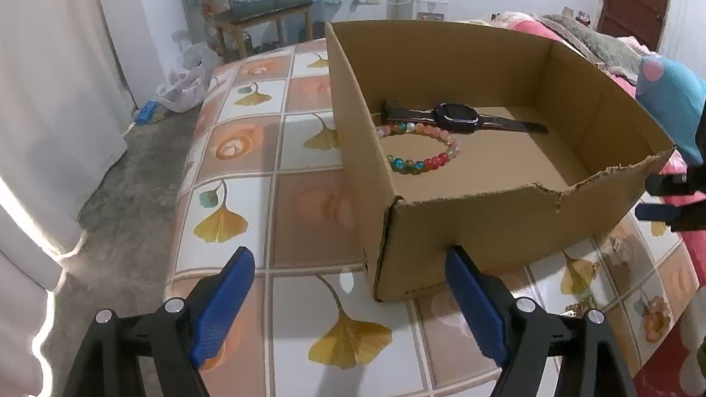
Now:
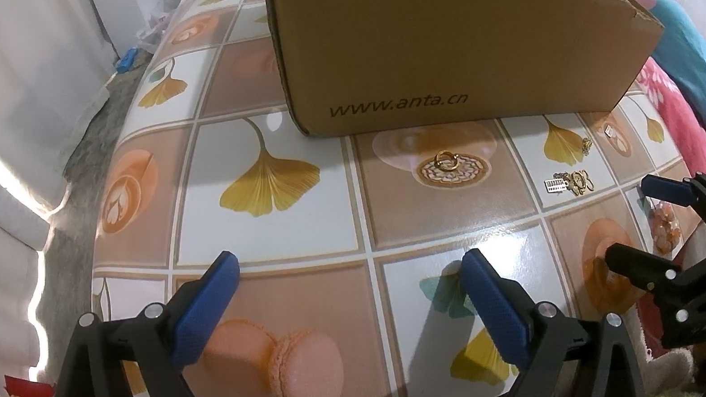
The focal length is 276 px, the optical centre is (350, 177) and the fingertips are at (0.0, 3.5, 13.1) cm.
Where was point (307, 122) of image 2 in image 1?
[385, 299]
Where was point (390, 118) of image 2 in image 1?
[447, 286]
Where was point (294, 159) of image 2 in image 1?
[370, 322]
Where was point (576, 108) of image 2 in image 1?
[590, 234]
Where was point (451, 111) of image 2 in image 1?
[493, 271]
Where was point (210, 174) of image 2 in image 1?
[293, 329]
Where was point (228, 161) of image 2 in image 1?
[307, 318]
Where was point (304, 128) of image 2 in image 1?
[379, 299]
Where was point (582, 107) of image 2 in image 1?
[595, 231]
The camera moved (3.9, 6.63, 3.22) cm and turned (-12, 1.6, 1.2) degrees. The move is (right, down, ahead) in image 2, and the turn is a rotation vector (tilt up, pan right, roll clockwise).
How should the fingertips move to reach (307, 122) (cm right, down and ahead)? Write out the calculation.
Match in image 1: (385, 299)
Lens distortion: too large to triangulate
Depth ~ 13.7 cm
Right of the camera = (x - centre x) * depth / focal length = (307 - 350) * 13.7 / 276 = -2.1 cm
Down from the camera = (y - centre y) * depth / focal length = (122 - 177) * 13.7 / 276 = -2.7 cm
Offset = (right, down, depth) - fingertips = (-2.1, -2.7, 13.7) - (0.0, 3.5, 13.1) = (-2.1, -6.2, 0.6) cm
Would the fingertips close on that exact spot? no
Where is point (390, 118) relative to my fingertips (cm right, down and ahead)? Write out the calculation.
Match in image 1: (447, 286)
Lens distortion: too large to triangulate
Depth ~ 14.5 cm
Right of the camera = (x - centre x) * depth / focal length = (390 - 350) * 14.5 / 276 = 2.1 cm
Down from the camera = (y - centre y) * depth / focal length = (118 - 177) * 14.5 / 276 = -3.1 cm
Offset = (right, down, depth) - fingertips = (2.1, -3.1, 14.5) - (0.0, 3.5, 13.1) = (2.1, -6.6, 1.4) cm
Would the fingertips close on that exact spot? no
